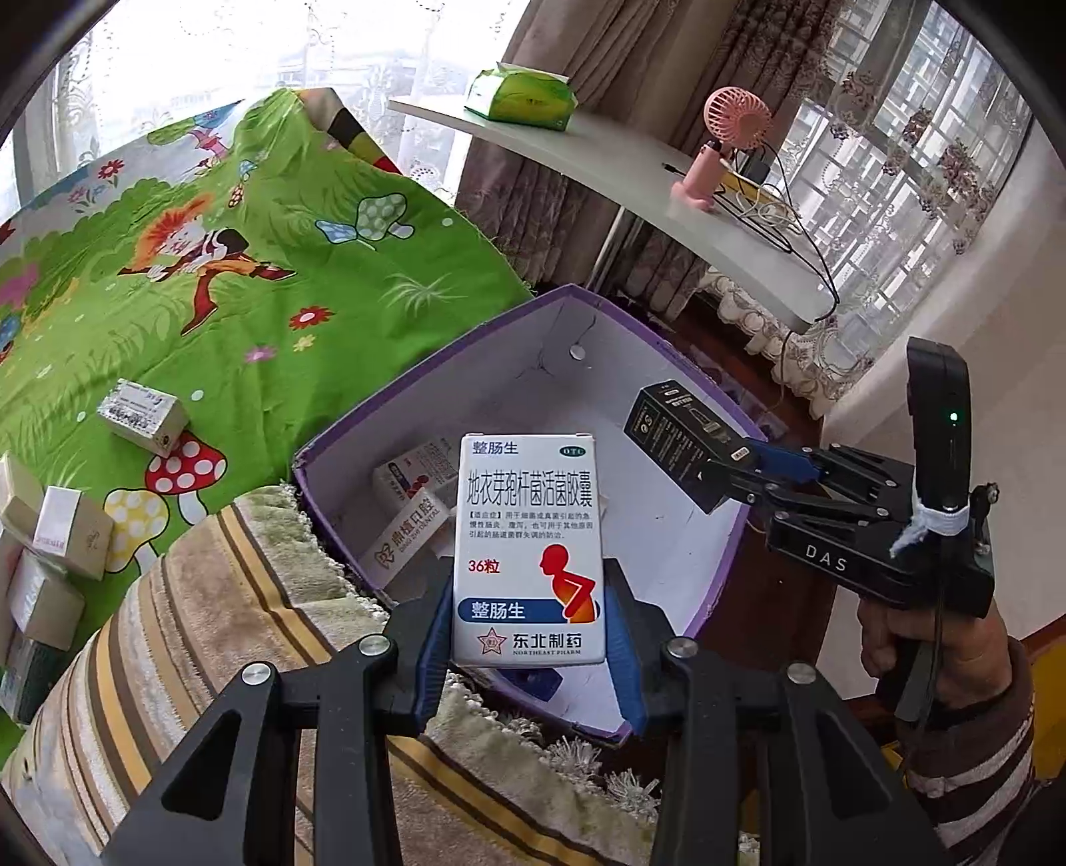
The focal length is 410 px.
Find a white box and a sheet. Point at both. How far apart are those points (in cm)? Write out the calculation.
White box: pixel (529, 552), depth: about 10.8 cm
Sheet: pixel (239, 372), depth: about 23.4 cm
Offset across the image: about 22.0 cm
Depth offset = 23.4 - 10.8 = 12.6 cm
Straight-line distance = sqrt(offset across the image^2 + depth offset^2) = sqrt(22.0^2 + 12.6^2) = 25.4 cm
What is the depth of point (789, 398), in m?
1.405
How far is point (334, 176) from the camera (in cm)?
31.0
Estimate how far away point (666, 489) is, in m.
0.417
